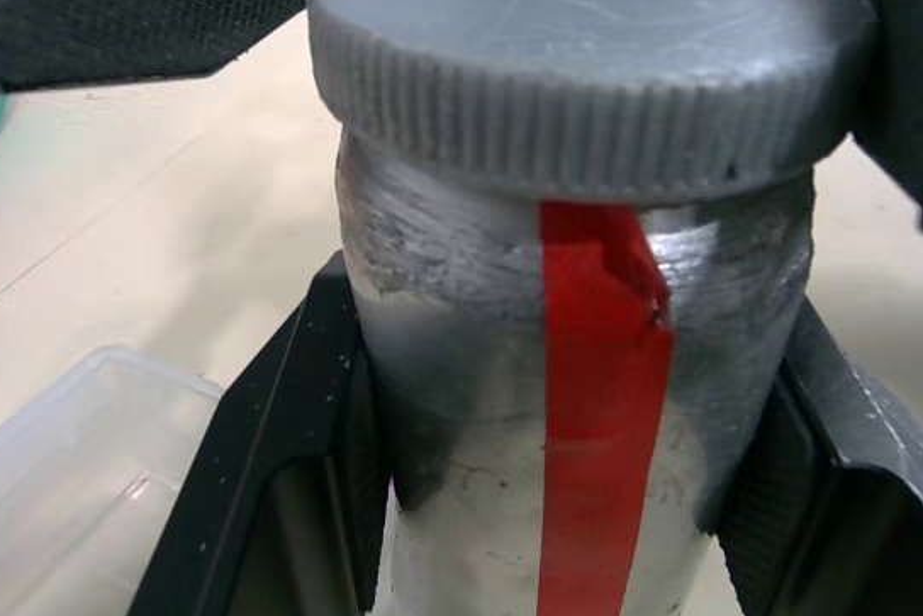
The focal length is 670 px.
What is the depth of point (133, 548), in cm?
19.0
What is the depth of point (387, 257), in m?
0.06
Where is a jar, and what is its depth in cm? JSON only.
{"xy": [577, 365], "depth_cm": 5.5}
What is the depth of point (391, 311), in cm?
6.0
